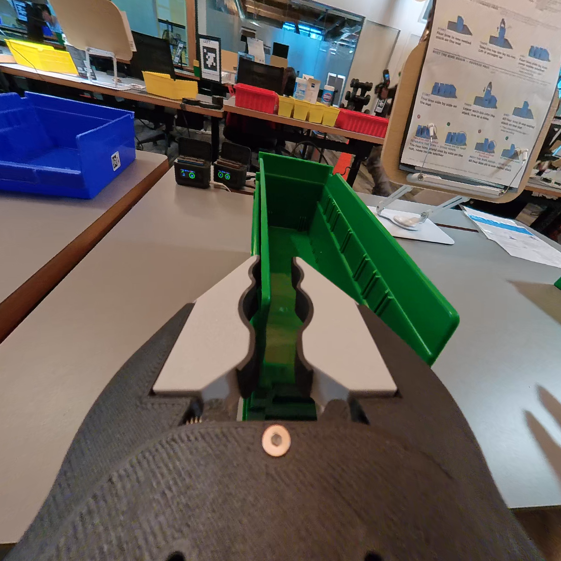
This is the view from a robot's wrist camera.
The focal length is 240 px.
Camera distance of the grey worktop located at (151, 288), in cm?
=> 30.3cm
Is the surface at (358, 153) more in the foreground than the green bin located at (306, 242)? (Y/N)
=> N
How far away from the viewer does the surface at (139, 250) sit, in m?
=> 0.353m
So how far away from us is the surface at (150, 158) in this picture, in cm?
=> 63.3cm
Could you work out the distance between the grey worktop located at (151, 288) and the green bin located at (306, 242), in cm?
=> 22.0cm
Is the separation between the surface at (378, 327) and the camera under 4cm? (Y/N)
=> N
